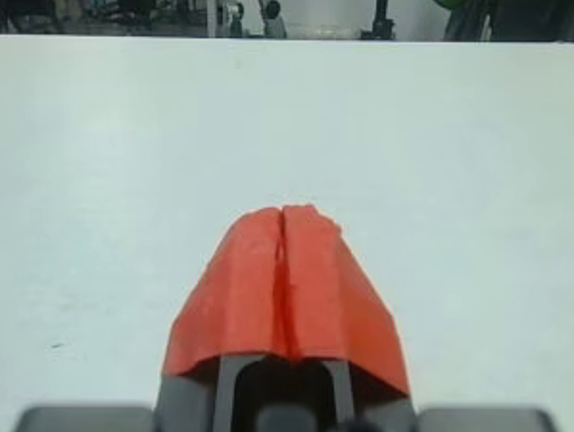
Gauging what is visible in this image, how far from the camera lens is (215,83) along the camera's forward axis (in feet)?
1.684

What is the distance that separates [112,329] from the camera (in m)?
0.208

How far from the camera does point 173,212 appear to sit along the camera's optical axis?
293 millimetres

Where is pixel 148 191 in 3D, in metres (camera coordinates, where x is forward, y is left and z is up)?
(0.315, 0.076, 0.013)

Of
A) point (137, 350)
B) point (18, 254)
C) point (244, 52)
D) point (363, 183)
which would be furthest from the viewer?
point (244, 52)

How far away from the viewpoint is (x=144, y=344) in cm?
20.2

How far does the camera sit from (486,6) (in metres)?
2.133

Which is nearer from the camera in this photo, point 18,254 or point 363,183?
point 18,254

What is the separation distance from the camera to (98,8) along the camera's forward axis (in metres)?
3.012

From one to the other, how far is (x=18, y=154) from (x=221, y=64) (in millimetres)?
271

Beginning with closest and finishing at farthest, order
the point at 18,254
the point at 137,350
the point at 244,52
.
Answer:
1. the point at 137,350
2. the point at 18,254
3. the point at 244,52

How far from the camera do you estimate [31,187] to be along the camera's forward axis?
1.038ft

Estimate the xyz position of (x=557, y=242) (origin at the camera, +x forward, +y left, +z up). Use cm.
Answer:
(27.3, -12.8, -1.3)

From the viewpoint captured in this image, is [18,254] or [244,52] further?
[244,52]

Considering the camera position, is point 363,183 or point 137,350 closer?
point 137,350

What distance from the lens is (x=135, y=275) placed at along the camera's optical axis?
0.241m

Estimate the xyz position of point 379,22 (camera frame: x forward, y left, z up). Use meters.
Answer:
(2.421, -0.372, 0.779)

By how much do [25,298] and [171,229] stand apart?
7.7 centimetres

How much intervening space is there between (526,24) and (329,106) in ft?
4.757

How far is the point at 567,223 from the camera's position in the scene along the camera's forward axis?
0.291 metres

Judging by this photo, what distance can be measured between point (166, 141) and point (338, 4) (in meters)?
2.367

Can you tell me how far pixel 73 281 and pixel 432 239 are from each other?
0.537 ft

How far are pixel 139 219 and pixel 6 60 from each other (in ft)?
1.251
